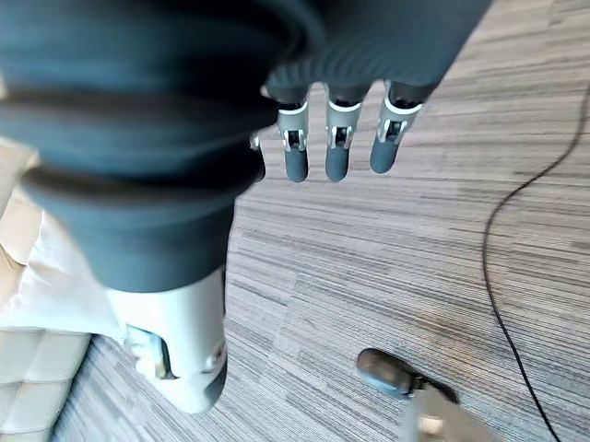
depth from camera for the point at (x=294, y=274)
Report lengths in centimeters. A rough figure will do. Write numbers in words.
Seventy-six centimetres
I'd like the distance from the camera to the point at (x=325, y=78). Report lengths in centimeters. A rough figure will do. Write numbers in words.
Eight centimetres
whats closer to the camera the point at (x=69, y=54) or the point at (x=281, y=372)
The point at (x=69, y=54)
